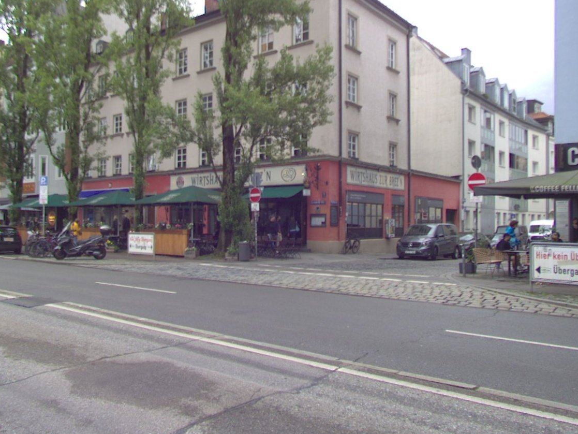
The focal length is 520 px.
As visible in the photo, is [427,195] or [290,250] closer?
[290,250]

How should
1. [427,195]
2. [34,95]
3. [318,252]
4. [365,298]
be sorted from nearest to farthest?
[365,298] < [318,252] < [34,95] < [427,195]

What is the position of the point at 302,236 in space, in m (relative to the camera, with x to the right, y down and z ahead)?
(0.65, 0.98, 26.48)

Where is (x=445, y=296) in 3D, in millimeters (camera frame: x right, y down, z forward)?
(3257, 1619, 11186)

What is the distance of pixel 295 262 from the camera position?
2133 cm

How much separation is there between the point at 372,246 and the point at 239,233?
1023 cm

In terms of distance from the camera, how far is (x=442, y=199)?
124ft

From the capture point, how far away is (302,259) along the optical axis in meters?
22.8

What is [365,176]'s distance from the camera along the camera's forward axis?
28.6 metres

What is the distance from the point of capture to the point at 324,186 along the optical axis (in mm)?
25863

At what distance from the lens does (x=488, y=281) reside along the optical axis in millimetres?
13822

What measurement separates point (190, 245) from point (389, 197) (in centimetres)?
1403

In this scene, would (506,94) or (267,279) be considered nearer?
(267,279)

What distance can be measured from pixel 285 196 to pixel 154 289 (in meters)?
14.6

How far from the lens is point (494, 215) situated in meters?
47.4

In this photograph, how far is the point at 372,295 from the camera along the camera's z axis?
11562 millimetres

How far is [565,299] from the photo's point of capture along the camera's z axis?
10422mm

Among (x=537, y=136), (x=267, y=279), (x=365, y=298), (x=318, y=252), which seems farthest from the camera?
(x=537, y=136)

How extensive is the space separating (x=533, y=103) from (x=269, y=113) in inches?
2255

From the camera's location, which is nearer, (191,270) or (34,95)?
(191,270)

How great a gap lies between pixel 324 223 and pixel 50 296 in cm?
1733

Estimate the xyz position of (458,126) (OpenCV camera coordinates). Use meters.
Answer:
(12.88, -6.80, 40.72)

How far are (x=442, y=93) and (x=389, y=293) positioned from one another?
33.2m
